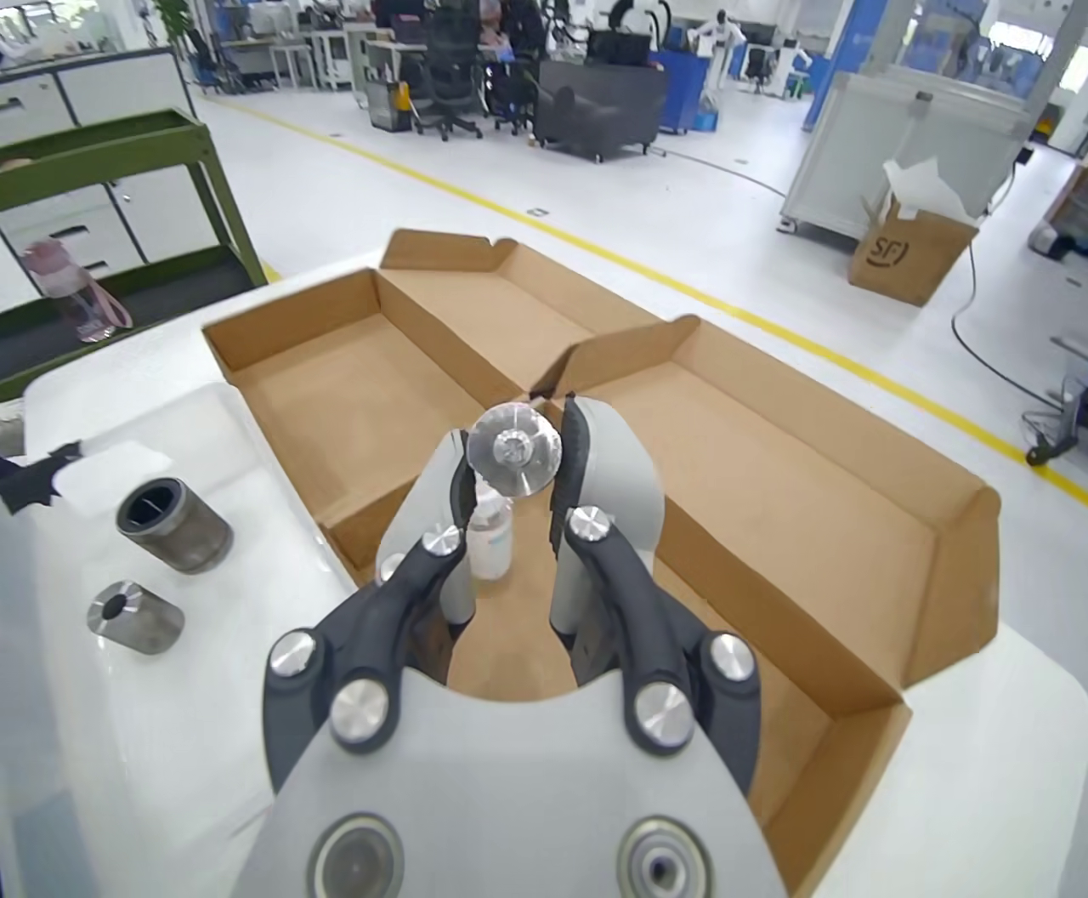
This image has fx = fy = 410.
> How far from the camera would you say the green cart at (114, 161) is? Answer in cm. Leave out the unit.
58.9
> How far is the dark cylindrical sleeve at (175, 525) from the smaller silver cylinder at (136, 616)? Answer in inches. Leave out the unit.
2.5
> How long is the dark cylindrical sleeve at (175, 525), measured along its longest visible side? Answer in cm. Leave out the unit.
8.3
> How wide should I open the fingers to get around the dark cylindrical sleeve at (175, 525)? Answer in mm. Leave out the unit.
53
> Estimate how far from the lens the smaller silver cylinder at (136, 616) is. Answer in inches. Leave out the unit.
10.2
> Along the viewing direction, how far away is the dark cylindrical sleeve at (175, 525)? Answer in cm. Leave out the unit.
28.6
